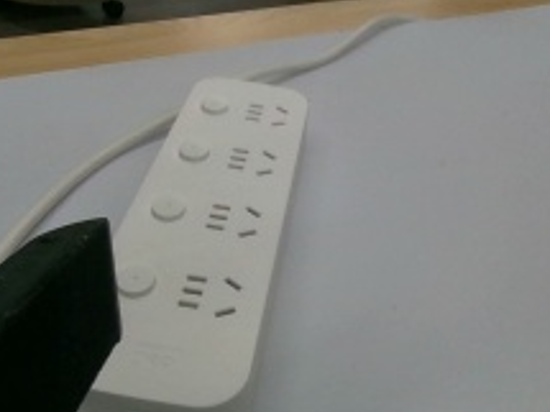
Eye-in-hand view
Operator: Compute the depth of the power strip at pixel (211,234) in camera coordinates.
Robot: About 23.9 centimeters
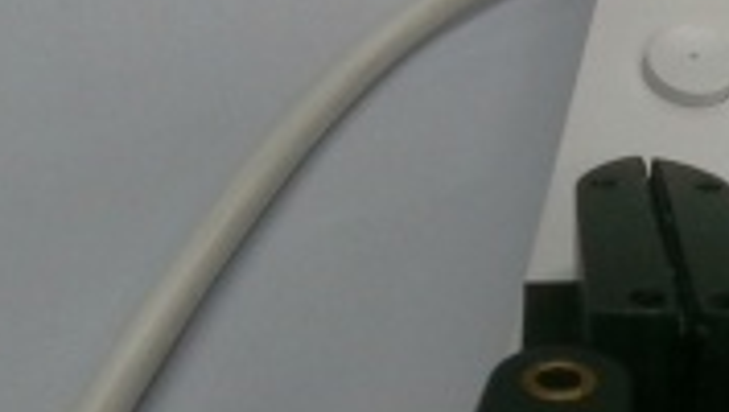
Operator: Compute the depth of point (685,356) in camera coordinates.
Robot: About 7.5 centimeters
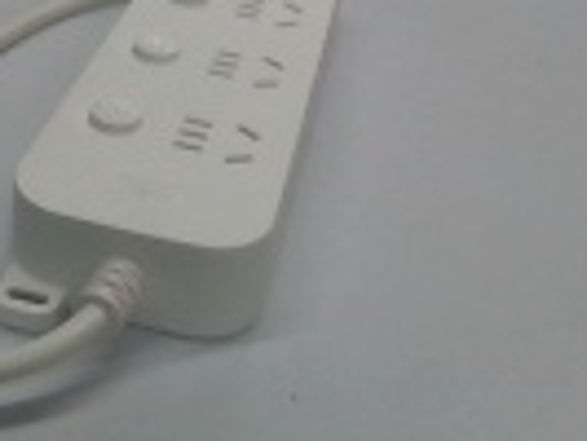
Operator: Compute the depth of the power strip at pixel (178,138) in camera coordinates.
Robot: About 26.2 centimeters
